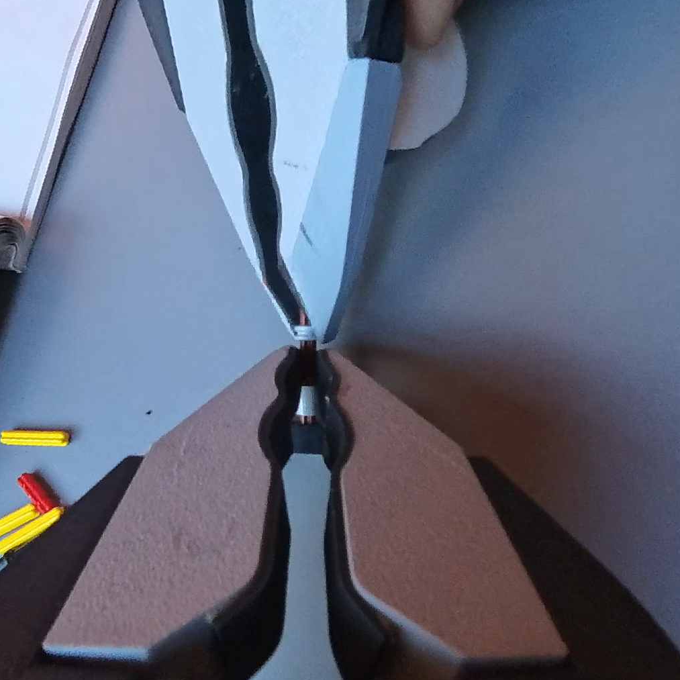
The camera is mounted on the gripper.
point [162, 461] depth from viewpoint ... 91 mm
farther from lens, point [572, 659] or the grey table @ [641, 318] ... the grey table @ [641, 318]
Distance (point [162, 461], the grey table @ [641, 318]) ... 128 mm
